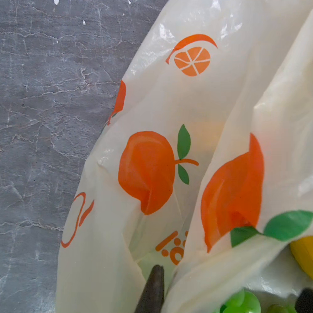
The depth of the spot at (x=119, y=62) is 211 millimeters.
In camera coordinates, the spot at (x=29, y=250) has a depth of 167 millimeters.
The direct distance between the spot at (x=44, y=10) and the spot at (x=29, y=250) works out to 204 millimeters.
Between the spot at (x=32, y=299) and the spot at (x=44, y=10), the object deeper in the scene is the spot at (x=44, y=10).
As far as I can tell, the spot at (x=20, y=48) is 201 millimeters from the camera.
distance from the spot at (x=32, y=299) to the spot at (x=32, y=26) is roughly 219 millimeters
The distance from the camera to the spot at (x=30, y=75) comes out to 197 millimeters.
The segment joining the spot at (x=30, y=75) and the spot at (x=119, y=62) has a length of 79 millimeters.
